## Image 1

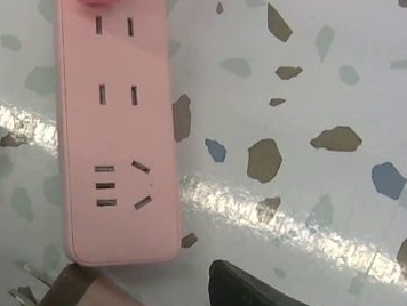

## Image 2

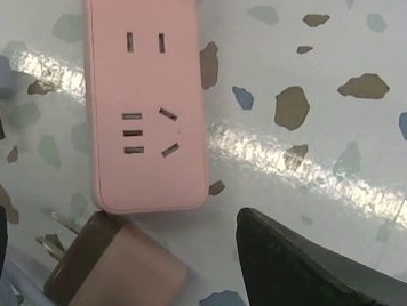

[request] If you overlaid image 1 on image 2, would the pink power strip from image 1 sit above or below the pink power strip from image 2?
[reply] Below.
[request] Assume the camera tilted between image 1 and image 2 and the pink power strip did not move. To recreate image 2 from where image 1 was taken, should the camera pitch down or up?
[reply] Down.
